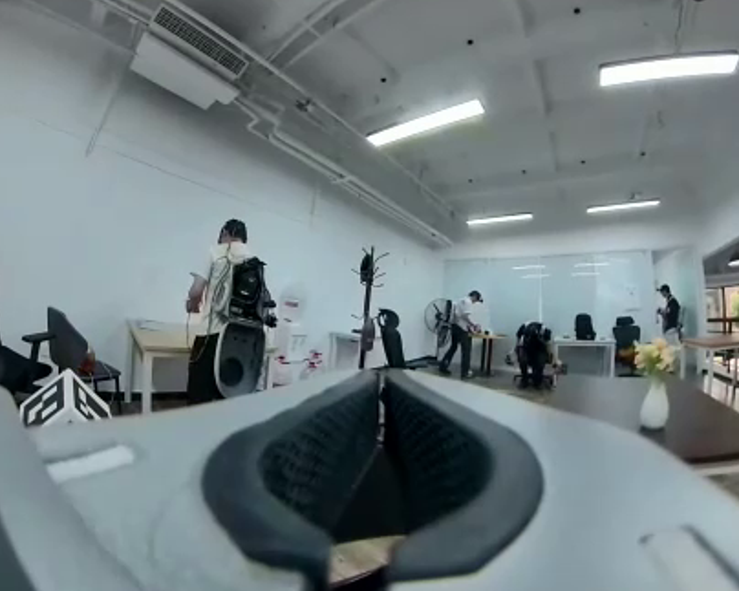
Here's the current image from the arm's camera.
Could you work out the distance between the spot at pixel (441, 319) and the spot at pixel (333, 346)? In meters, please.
2.94 meters.
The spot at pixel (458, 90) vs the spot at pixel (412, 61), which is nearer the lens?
The spot at pixel (412, 61).
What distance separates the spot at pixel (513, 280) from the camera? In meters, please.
5.43 meters.
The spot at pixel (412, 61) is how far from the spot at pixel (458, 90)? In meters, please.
0.72 meters.
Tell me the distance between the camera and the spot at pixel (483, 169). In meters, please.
4.43 meters.
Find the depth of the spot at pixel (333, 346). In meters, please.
4.08 meters.
